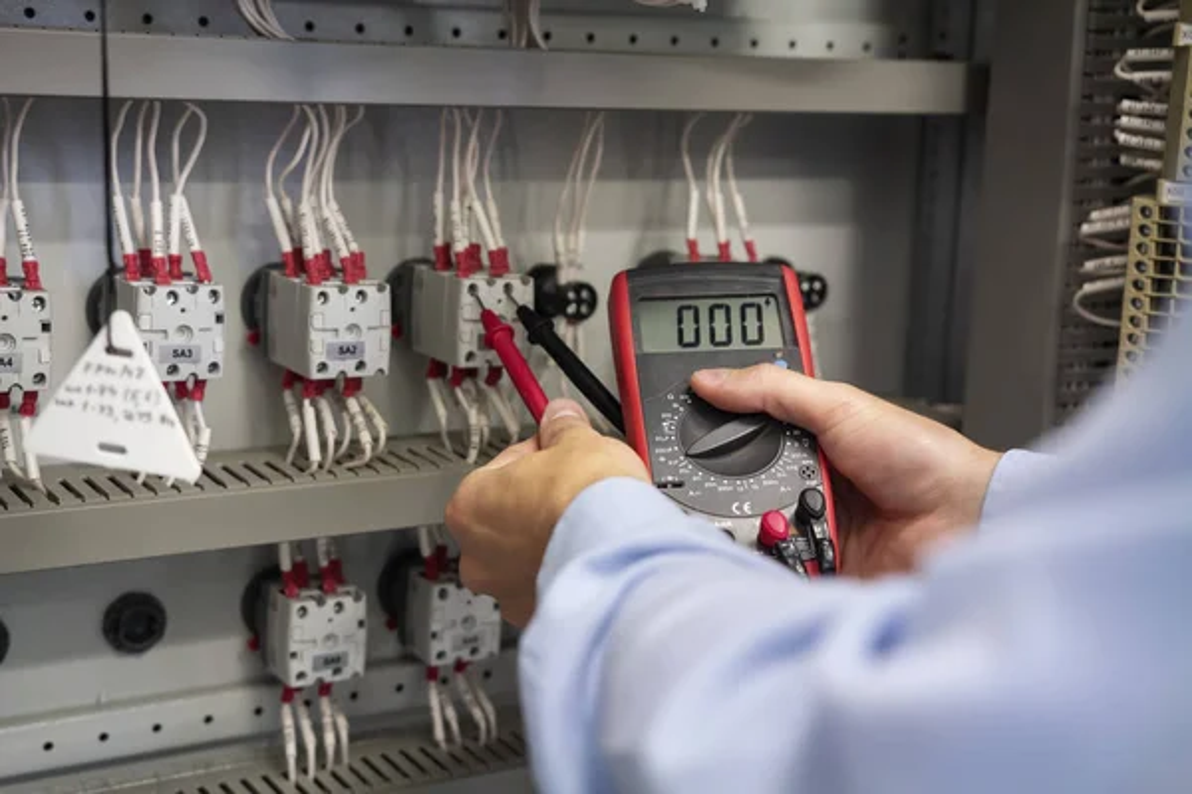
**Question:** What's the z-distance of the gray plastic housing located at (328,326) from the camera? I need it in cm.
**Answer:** 126

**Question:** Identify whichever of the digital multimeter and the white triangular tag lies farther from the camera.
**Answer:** digital multimeter

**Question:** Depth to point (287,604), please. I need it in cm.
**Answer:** 134

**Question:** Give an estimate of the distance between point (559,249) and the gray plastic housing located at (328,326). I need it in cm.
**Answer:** 19

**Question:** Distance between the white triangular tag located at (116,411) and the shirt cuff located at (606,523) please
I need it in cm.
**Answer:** 21

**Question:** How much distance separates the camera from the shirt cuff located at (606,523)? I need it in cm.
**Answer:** 88

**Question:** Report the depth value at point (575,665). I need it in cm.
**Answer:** 84

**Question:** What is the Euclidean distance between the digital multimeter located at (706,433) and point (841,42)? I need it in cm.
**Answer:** 44

